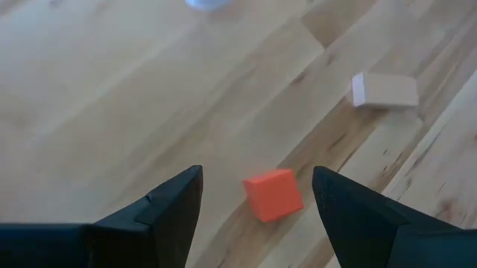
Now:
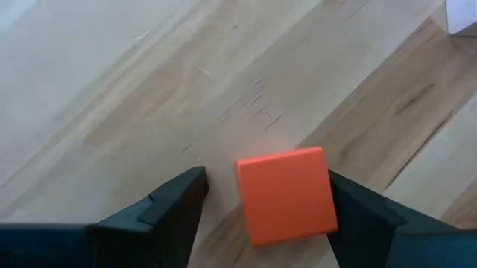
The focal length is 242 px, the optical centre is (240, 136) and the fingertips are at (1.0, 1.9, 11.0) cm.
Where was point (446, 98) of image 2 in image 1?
[352, 142]
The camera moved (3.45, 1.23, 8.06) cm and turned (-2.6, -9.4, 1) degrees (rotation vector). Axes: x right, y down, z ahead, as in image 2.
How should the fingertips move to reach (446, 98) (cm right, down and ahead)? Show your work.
Same point in image 1: (352, 142)
Lens distortion: small
With the camera's turn undone = (352, 142) rotated by (2.6, 9.4, -1) degrees = (405, 129)
Disparity in x = 405 − 446 = -41 px
Pixels from centre = 405 − 240 = 165 px
Depth = (focal length × move right − pixels from centre × move ahead) / disparity = (242 × 3.45 − 165 × 8.06) / (-41) = (834.9 − 1329.9) / (-41) = -495 / (-41) = 12.1 cm
Right of the camera ≈ 10.5 cm
Down from the camera ≈ -1.9 cm
Offset = (right, down, depth) − fingertips = (10.5, -1.9, 12.1) − (1.0, 1.9, 11.0) = (9.5, -3.8, 1.1) cm
Between the fingers? no
